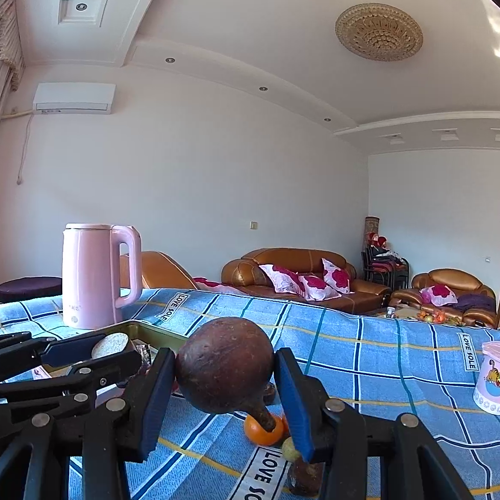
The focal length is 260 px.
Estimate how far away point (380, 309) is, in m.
2.836
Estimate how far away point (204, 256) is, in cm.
273.9
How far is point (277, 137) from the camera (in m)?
2.953
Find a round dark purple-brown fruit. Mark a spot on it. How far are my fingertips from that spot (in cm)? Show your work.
Where the fingertips would meet: at (224, 358), depth ≈ 12.9 cm
Round dark purple-brown fruit: at (225, 362), depth ≈ 10.3 cm
Ahead = object depth - fingertip depth = 10.3 - 12.9 = -2.6 cm
Right of the fingertips ≈ 0.0 cm
Down from the fingertips ≈ -0.5 cm
Distance = √(ahead² + right² + down²) = √((-2.6)² + 0.0² + (-0.5)²) = 2.6 cm
